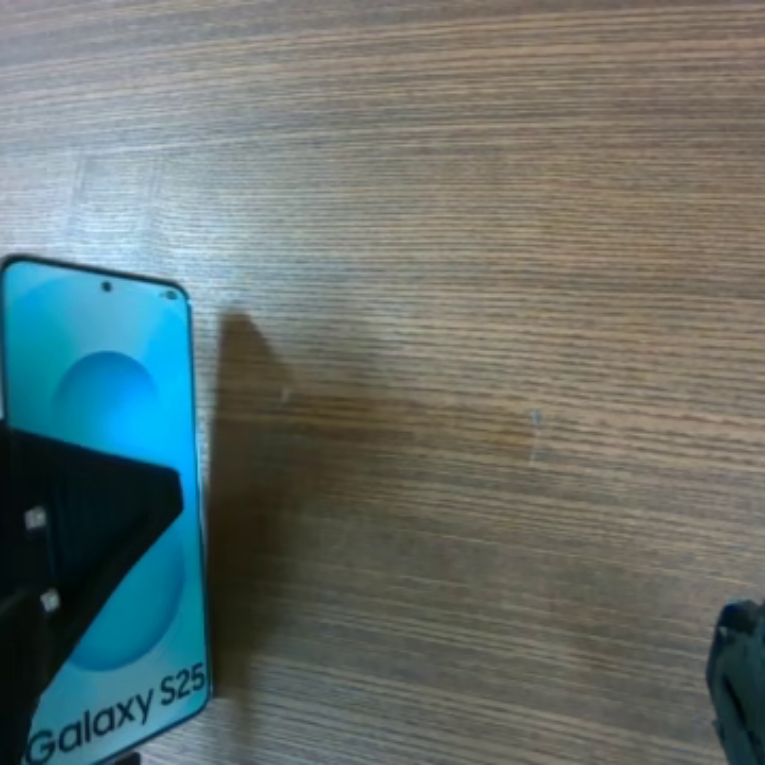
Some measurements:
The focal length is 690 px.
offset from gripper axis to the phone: 8.7 centimetres to the left; 0.2 centimetres up
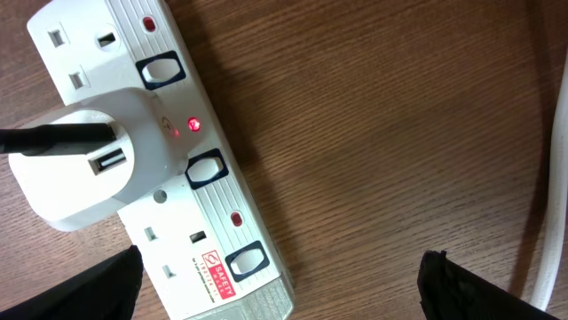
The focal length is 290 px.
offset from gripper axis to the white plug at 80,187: 8.0 centimetres to the left; 1.4 centimetres up
